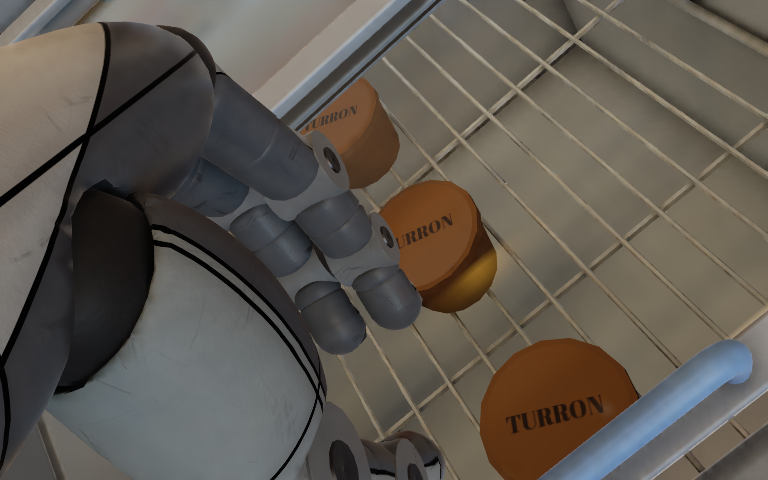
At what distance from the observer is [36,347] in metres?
0.07

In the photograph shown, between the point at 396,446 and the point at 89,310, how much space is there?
82 mm

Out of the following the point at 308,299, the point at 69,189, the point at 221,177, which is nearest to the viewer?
the point at 69,189

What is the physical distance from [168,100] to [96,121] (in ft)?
0.06

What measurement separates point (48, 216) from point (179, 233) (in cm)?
1.6

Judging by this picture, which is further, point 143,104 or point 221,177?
point 221,177

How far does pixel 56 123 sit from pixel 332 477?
64 millimetres

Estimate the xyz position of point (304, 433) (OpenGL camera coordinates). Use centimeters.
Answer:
(-1.1, -2.7, -10.1)

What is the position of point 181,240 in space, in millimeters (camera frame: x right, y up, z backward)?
(-24, 0, -87)

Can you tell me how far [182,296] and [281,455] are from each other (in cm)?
2.8

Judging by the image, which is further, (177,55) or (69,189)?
(177,55)

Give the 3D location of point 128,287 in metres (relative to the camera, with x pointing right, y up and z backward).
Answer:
(-0.029, -0.005, -0.082)

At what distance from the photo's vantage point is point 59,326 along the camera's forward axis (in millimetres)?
74

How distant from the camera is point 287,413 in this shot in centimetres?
9.7

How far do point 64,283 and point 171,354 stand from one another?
0.01m

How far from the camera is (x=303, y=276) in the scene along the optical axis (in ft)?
0.66

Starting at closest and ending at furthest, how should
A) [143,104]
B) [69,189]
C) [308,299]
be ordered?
[69,189]
[143,104]
[308,299]

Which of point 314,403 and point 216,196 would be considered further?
point 216,196

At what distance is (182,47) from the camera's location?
0.12 meters

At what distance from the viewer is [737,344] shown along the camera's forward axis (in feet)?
0.77

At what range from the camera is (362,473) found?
0.12 meters

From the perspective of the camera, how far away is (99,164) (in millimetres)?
88

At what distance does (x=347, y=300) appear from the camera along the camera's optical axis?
0.20m
